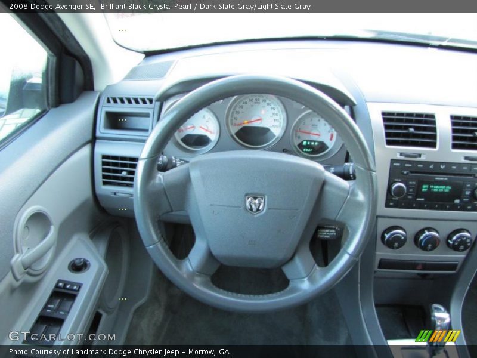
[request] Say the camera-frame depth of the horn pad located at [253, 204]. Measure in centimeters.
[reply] 80.7 centimeters
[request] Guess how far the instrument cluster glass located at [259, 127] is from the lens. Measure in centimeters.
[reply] 95.8 centimeters
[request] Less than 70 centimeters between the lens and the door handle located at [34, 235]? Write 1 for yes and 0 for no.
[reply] 0
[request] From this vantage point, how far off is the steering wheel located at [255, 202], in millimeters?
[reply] 807 millimeters
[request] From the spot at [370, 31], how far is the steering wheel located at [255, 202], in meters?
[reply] 0.530 meters
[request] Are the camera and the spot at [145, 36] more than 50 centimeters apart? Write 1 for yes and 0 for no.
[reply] 1
